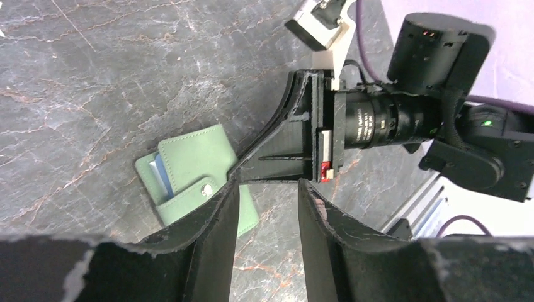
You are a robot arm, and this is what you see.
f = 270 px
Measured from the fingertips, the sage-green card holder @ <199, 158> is 11.0 centimeters away.
